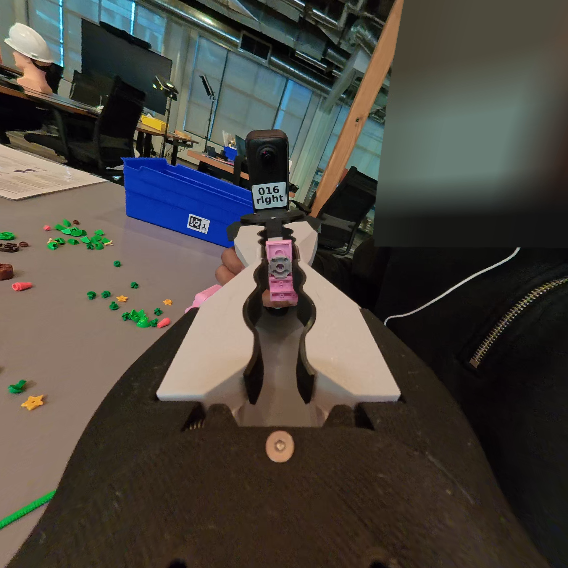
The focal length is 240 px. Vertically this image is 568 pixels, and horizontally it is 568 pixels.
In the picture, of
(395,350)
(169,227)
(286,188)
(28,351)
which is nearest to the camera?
(395,350)

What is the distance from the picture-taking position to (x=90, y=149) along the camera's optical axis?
5.983 feet

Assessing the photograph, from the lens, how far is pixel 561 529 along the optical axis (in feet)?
0.398

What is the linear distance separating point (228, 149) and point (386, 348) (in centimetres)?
266.3

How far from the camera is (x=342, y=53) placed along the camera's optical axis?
3.991 m

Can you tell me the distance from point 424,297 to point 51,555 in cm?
30.1

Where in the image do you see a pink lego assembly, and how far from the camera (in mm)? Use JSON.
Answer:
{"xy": [281, 289], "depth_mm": 148}

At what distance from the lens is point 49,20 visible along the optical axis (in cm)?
467.8

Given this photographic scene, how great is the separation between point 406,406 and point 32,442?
8.09 inches

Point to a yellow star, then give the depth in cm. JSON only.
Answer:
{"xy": [32, 402], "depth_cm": 15.5}

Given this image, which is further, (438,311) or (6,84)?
(6,84)

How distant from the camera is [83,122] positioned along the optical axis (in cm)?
199.9

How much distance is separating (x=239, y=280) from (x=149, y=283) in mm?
252

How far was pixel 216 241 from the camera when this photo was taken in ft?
1.656

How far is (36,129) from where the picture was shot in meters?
2.022

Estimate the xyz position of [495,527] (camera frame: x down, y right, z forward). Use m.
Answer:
(0.044, 0.038, 0.043)

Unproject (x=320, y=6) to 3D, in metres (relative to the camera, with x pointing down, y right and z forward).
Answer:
(-3.859, 0.509, 3.319)

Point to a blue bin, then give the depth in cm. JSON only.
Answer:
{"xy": [172, 196], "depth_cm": 44.8}

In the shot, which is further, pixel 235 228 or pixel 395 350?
pixel 235 228

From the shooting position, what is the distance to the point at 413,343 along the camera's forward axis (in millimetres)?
257
